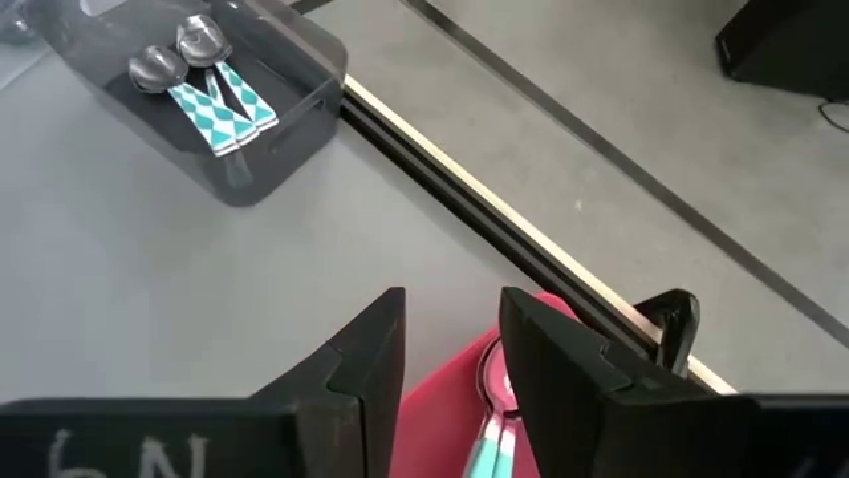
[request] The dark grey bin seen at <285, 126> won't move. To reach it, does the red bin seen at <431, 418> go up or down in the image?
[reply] up
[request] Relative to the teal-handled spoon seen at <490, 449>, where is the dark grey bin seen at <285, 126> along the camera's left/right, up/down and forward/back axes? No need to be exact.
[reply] left 134 mm, up 204 mm and forward 33 mm
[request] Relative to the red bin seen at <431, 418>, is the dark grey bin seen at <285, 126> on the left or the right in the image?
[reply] left
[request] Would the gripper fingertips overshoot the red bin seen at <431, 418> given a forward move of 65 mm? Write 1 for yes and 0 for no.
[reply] 0
